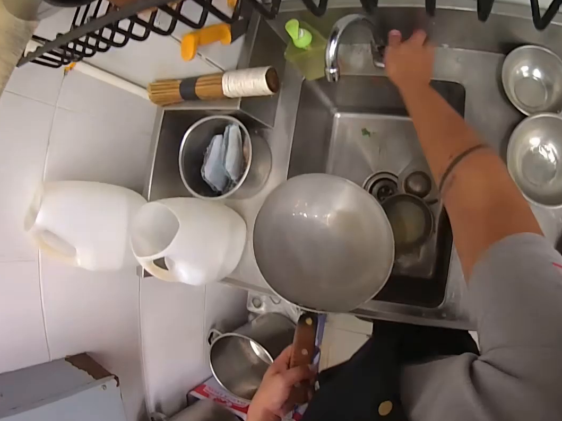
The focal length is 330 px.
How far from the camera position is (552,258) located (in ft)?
0.681

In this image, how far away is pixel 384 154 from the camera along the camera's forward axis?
2.822ft

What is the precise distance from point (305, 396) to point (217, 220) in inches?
13.92

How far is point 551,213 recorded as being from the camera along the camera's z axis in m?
0.473

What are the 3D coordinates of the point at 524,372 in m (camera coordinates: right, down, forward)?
(0.140, 0.105, 0.140)

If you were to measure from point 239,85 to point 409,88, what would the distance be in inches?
11.03

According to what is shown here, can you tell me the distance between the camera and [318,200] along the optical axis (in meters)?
0.706

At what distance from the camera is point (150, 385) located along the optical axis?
876 mm

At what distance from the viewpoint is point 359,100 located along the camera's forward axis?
34.29 inches

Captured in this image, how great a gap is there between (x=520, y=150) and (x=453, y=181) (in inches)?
10.47

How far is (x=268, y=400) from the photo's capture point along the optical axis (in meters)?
0.457

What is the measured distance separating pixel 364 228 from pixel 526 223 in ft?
1.274

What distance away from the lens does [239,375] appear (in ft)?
3.656

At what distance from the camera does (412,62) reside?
45.3cm

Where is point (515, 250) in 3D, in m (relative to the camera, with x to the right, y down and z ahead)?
(0.198, 0.039, 0.227)

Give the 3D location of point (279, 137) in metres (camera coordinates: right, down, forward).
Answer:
(-0.004, -0.156, 0.697)
